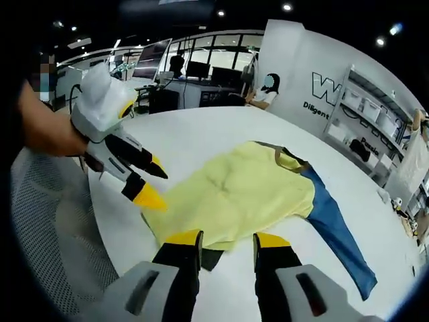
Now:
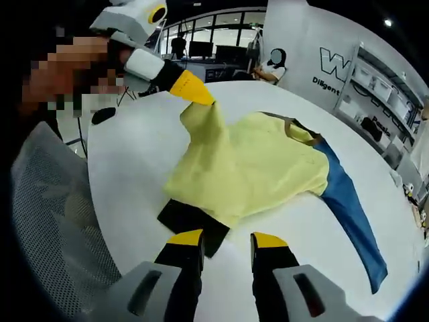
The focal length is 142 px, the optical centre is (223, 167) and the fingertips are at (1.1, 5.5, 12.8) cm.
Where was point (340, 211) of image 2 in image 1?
[324, 231]
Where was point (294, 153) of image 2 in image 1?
[283, 180]
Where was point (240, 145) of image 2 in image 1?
[233, 173]
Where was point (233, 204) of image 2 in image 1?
[226, 228]
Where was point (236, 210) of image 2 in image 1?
[229, 234]
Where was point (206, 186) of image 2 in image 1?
[199, 211]
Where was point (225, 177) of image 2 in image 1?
[218, 203]
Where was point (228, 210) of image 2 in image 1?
[221, 234]
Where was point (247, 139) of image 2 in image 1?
[239, 168]
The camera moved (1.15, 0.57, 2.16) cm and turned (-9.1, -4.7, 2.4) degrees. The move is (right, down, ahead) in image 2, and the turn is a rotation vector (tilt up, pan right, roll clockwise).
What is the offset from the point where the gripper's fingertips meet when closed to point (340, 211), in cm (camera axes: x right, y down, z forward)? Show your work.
In image 1: (324, 231)
Lens distortion: too large to triangulate
Depth ≈ 19.1 cm
Right of the camera ≈ 22.2 cm
Down from the camera ≈ 8.3 cm
Offset = (right, down, depth) − fingertips = (22.2, 8.3, 19.1) − (1.1, 5.5, 12.8) = (21.1, 2.8, 6.3) cm
Between the fingers? no
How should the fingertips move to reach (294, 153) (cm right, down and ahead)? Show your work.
In image 1: (283, 180)
Lens distortion: small
With the camera's turn undone = (283, 180) rotated by (9.1, 4.7, -2.4) degrees = (297, 155)
Shift in x = 297 − 294 = 3 px, too small to triangulate
Depth ≈ 26.6 cm
Right of the camera ≈ 14.8 cm
Down from the camera ≈ -2.9 cm
Offset = (right, down, depth) − fingertips = (14.8, -2.9, 26.6) − (1.1, 5.5, 12.8) = (13.7, -8.4, 13.8) cm
Between the fingers? no
